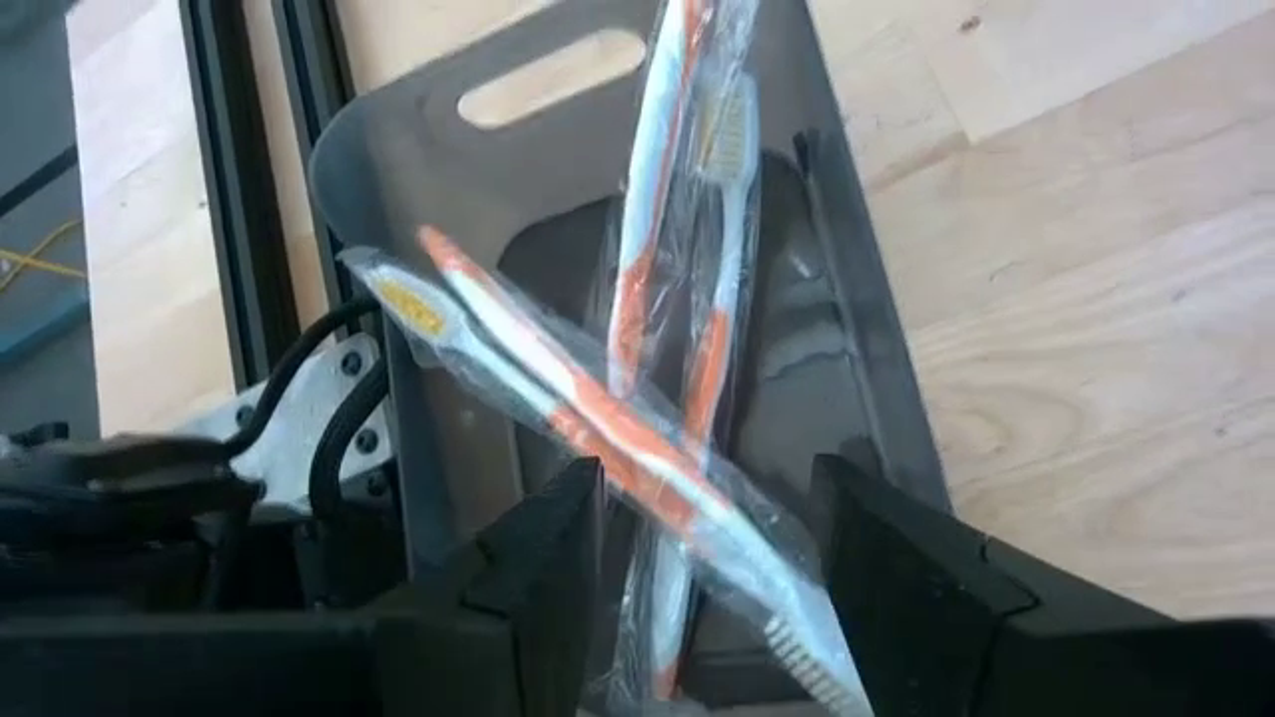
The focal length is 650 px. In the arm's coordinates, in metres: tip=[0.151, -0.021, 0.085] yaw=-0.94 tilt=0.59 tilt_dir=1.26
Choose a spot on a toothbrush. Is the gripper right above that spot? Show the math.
Toothbrush: pixel (674, 56)
Going straight down, the gripper lands at: (794, 461)
Offset right in the image ≈ -0.015 m
Offset up in the image ≈ 0.099 m
Image right, in the arm's axes = (cos(yaw), sin(yaw)) = (cos(-0.94), sin(-0.94)) = (0.590, -0.808)
Image up, in the arm's axes = (-sin(yaw), cos(yaw)) = (0.808, 0.590)
Move = offset right × image right + offset up × image up = -0.015 × (0.590, -0.808) + 0.099 × (0.808, 0.590) = (0.071, 0.071) m
New position = tip + move = (0.151, -0.021) + (0.071, 0.071) = (0.222, 0.050) m
Length of the move = √(0.071² + 0.071²) = 0.100 m
Lined up (within 0.02 m)? 0.100 ≥ 0.02, so no
